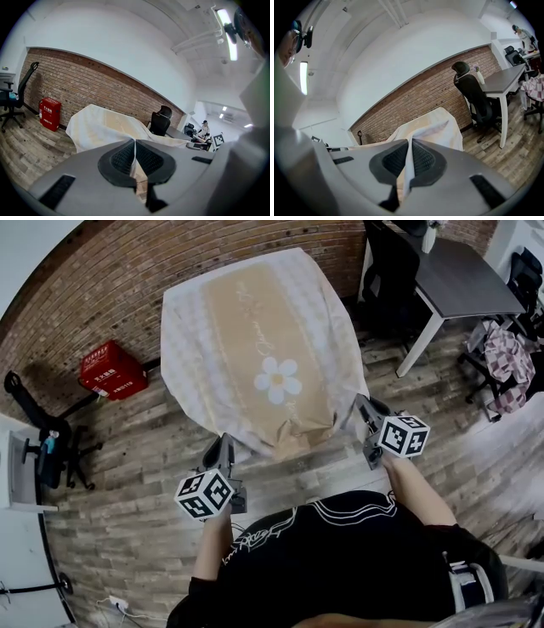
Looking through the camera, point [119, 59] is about ninety-one centimetres away.
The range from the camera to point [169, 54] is one hundred twenty-five centimetres.
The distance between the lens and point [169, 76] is one hundred thirty-eight centimetres.
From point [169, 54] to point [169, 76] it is sixty-one centimetres.
